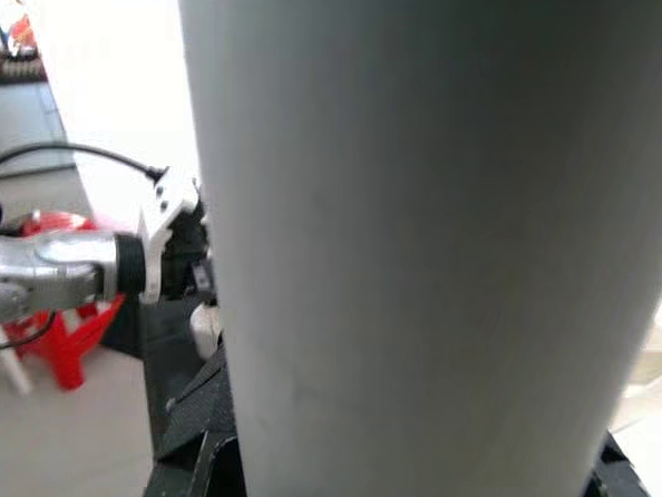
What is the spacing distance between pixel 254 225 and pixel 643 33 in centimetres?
3.8

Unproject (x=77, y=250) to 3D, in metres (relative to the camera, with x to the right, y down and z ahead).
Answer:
(-0.188, 0.001, 0.332)

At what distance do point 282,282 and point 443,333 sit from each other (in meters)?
0.02

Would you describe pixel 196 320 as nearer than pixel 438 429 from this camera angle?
No

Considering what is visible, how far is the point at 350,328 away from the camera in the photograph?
0.05 metres

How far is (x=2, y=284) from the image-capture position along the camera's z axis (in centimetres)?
30.4

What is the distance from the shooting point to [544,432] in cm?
5.3

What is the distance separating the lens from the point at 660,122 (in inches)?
1.56

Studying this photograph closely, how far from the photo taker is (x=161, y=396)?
357 mm

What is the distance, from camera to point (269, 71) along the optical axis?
4.1 centimetres

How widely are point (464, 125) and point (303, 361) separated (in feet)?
0.10

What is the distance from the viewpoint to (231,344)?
6.0cm

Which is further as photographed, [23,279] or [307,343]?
[23,279]

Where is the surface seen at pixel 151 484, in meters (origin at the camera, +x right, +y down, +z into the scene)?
(-0.025, 0.032, 0.061)

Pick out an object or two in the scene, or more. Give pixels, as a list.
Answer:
- red stool [57,325]

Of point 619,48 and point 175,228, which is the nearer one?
point 619,48

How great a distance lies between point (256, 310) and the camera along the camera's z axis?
53mm
